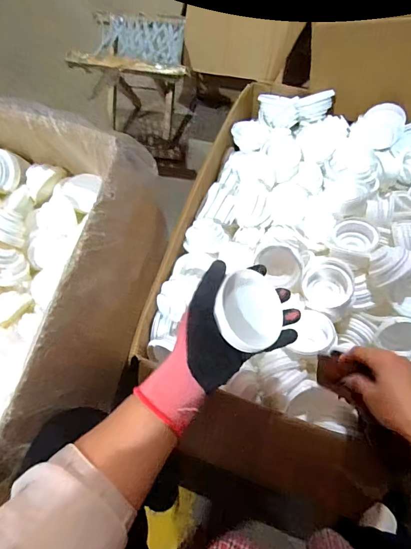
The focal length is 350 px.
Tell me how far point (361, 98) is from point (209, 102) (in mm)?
570

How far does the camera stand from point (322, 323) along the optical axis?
576 mm

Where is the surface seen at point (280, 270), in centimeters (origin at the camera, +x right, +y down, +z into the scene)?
(14.1, -0.7, 66.6)

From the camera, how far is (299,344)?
1.903 feet

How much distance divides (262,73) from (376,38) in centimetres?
32.0

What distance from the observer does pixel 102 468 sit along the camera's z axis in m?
0.303

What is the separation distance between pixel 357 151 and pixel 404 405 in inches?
21.24

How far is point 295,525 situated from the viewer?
0.679 metres

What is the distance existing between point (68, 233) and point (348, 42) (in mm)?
775

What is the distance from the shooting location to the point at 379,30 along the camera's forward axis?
0.770 meters

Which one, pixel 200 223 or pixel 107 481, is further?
pixel 200 223

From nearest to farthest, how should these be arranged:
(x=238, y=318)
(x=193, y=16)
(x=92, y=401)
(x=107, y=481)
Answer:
(x=107, y=481), (x=238, y=318), (x=92, y=401), (x=193, y=16)

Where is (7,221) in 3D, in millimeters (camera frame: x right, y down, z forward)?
(-376, -101, 672)

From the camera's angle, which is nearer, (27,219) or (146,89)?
(27,219)

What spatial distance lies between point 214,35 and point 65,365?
0.966 meters

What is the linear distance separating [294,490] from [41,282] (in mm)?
617

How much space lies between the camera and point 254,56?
1.004 meters

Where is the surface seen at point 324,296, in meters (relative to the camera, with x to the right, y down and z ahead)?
(0.200, 0.037, 0.596)

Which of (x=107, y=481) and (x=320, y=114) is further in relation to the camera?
(x=320, y=114)

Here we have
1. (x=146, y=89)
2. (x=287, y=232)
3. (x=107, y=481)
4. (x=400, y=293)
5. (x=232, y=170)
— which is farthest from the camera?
(x=146, y=89)

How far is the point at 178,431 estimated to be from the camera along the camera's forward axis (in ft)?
1.093

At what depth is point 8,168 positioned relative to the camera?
0.718 metres

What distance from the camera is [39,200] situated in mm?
740
